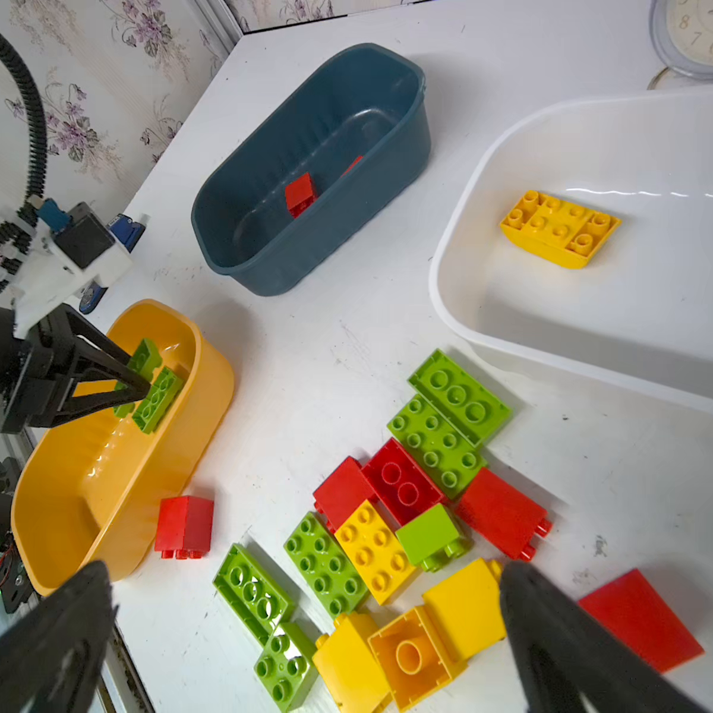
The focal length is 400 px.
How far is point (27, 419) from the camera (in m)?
0.272
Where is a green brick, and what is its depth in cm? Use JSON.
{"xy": [324, 565], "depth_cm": 27.1}
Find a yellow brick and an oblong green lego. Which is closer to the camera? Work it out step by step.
Yellow brick: at (463, 602), depth ≈ 20.4 cm
Oblong green lego: at (447, 456), depth ≈ 25.7 cm
Compare the depths: 20.4 < 25.7
Answer: yellow brick
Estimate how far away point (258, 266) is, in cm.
35.4
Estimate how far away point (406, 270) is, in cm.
34.2
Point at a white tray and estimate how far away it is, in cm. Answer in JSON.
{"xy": [712, 313], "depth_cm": 22.2}
